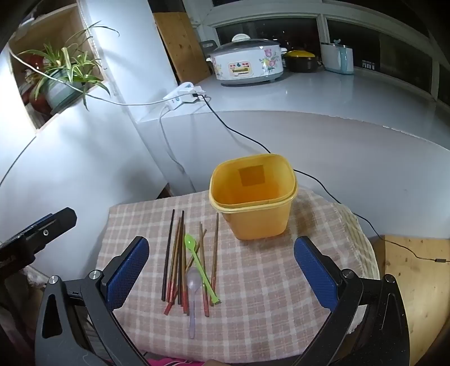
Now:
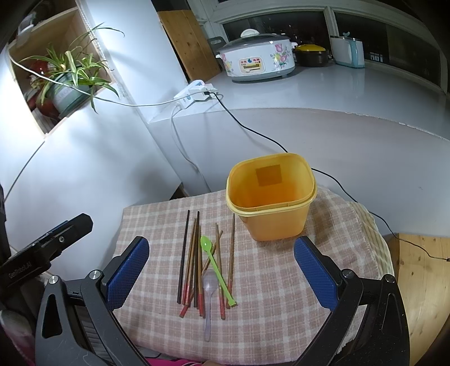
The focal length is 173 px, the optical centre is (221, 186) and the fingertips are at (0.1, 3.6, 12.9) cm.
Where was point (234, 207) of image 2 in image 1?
[216, 204]
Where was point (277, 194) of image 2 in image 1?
[260, 194]
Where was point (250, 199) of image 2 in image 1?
[232, 196]
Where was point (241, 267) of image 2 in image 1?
[224, 265]
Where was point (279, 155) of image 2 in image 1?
[262, 155]
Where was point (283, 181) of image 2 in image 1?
[265, 181]
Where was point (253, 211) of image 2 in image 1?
[235, 208]
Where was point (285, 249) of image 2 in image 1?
[267, 247]
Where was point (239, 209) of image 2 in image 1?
[221, 205]
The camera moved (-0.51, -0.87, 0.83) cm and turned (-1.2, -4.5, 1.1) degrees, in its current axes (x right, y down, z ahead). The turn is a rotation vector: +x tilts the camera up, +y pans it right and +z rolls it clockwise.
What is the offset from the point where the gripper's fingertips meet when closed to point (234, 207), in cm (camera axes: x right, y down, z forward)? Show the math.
In image 1: (216, 204)
Lens distortion: small
With the camera's turn undone = (216, 204) rotated by (1.2, 4.5, -1.1) degrees = (230, 200)
Parallax in y = 200 − 207 = -7 px, too small to triangulate
Depth ≈ 25.5 cm
Right of the camera = (x − centre x) × depth / focal length = (234 − 221) × 25.5 / 173 = 1.9 cm
Down from the camera = (y − centre y) × depth / focal length = (207 − 186) × 25.5 / 173 = 3.1 cm
From the fingertips = (right, down, depth) − fingertips = (1.9, 3.1, 25.5) − (0.1, 3.6, 12.9) = (1.8, -0.5, 12.6) cm
If I closed now, would that point be between the fingertips? no
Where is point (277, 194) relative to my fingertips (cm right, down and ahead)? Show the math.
In image 1: (260, 194)
Lens distortion: small
With the camera's turn undone = (260, 194) rotated by (1.2, 4.5, -1.1) degrees = (275, 190)
Parallax in y = 190 − 194 = -4 px, too small to triangulate
Depth ≈ 35.8 cm
Right of the camera ≈ 12.0 cm
Down from the camera ≈ 1.7 cm
From the fingertips = (right, down, depth) − fingertips = (12.0, 1.7, 35.8) − (0.1, 3.6, 12.9) = (11.9, -1.9, 22.9) cm
If I closed now, would that point be between the fingertips? no
